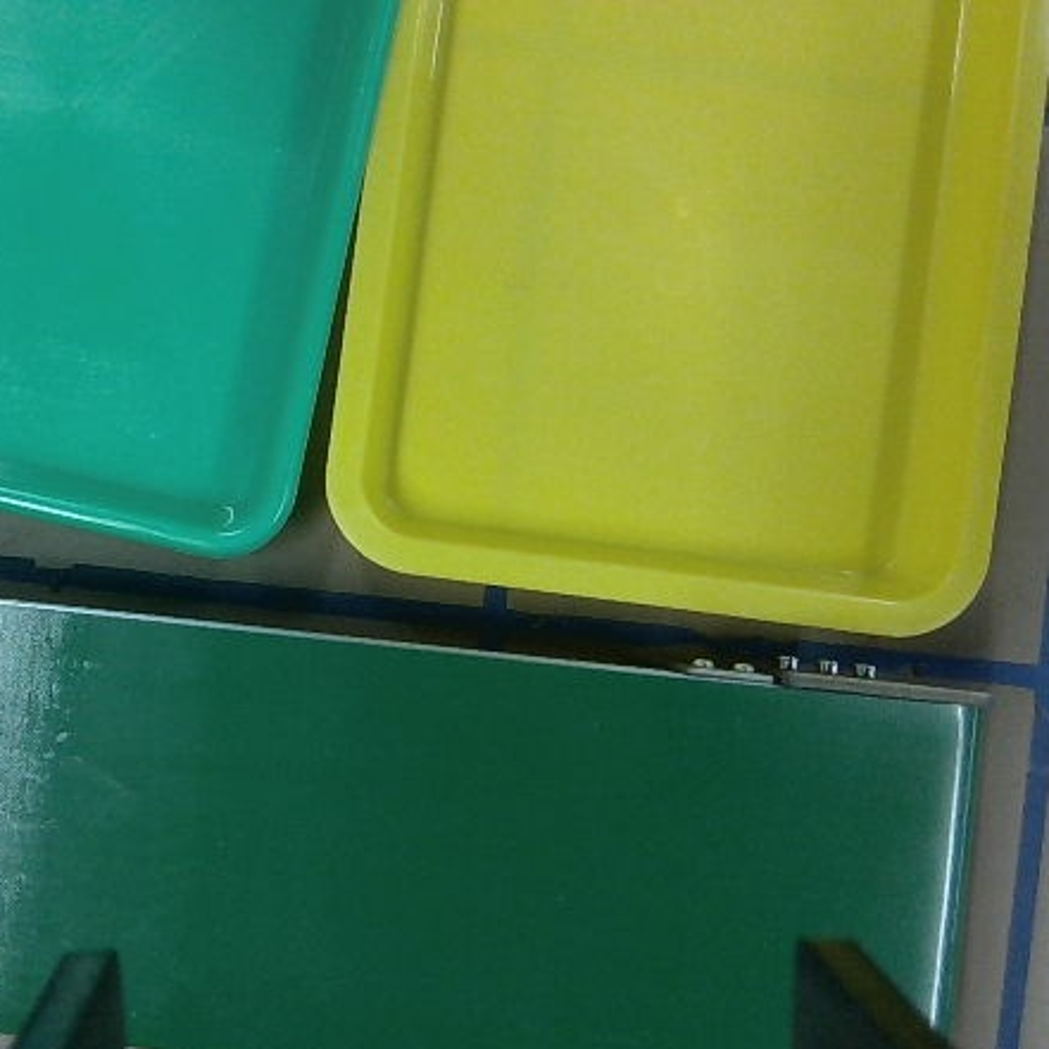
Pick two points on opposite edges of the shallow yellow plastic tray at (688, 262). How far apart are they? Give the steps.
Actual size ≈ 25.9 cm
Edge pixels: (358, 243), (1017, 323)
Size in the image = sqrt((1017 - 358)^2 + (323 - 243)^2) = 664 px
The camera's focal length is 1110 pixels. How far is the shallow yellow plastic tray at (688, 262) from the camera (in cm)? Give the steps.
Distance = focal length * actual size / size in the image = 1110 * 25.9 / 664 = 43.3 cm
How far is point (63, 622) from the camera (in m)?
0.383
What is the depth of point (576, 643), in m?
0.456
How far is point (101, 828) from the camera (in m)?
0.383
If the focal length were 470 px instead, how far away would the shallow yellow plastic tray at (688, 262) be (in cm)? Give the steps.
Distance = focal length * actual size / size in the image = 470 * 25.9 / 664 = 18.3 cm
